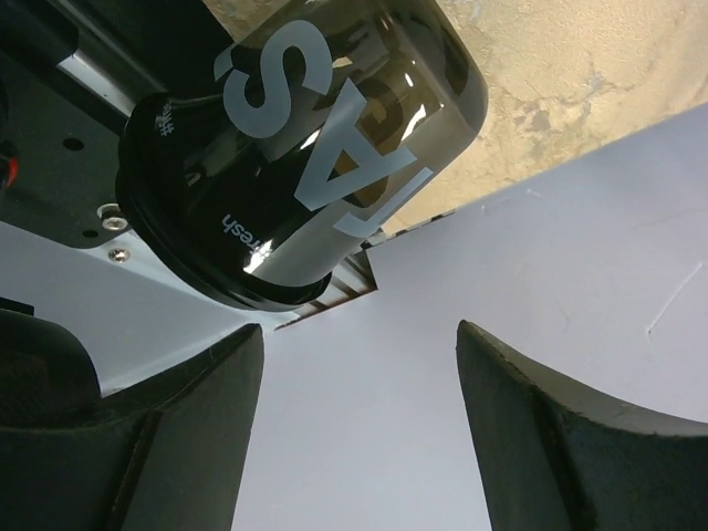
Question: Estimate the distance that separates the surface at column 552, row 396 and the surface at column 344, row 107.
A. 4cm
B. 32cm
C. 16cm
D. 8cm
Answer: D

Question: How far away does the surface at column 667, row 242 sit from the point where this was shot?
A. 306cm
B. 140cm
C. 30cm
D. 65cm
Answer: C

Question: Give me the range from the camera to the dark takeout coffee cup at column 300, row 144.
A. 42cm
B. 22cm
C. 6cm
D. 11cm
Answer: D

Question: Tell me the distance between the camera and the surface at column 526, row 511.
A. 6cm
B. 8cm
Answer: B

